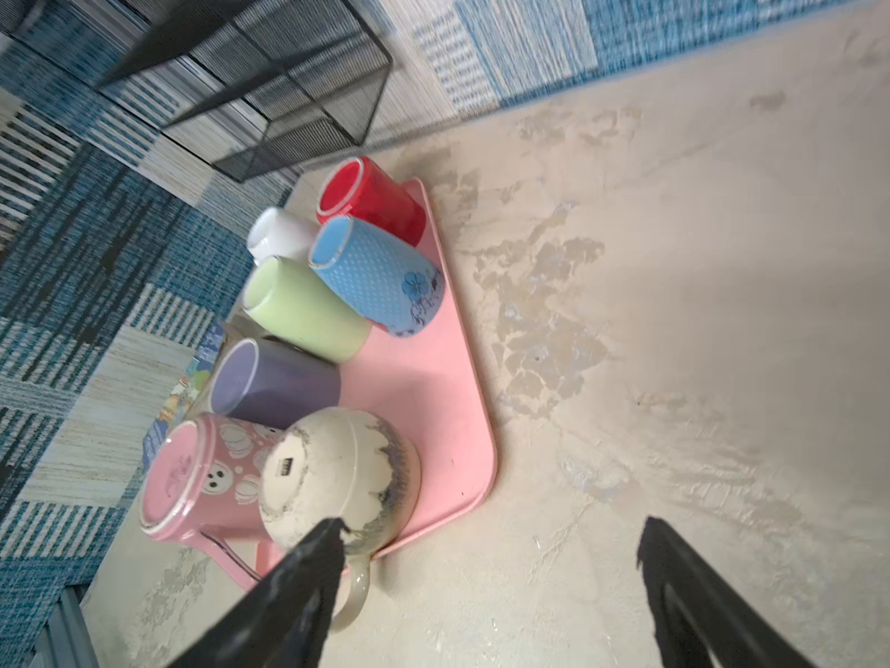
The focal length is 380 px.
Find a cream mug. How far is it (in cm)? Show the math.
Pixel: (334, 468)
Edges: (262, 473), (389, 541)
Size in pixels = sqrt((389 - 262)^2 + (541 - 473)^2) = 144 px
Real size ≈ 9.9 cm
Depth = focal length * real size / size in pixels = 380 * 9.9 / 144 = 26.1 cm
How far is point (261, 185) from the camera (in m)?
0.741
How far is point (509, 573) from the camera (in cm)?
24.0
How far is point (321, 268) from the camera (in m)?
0.307
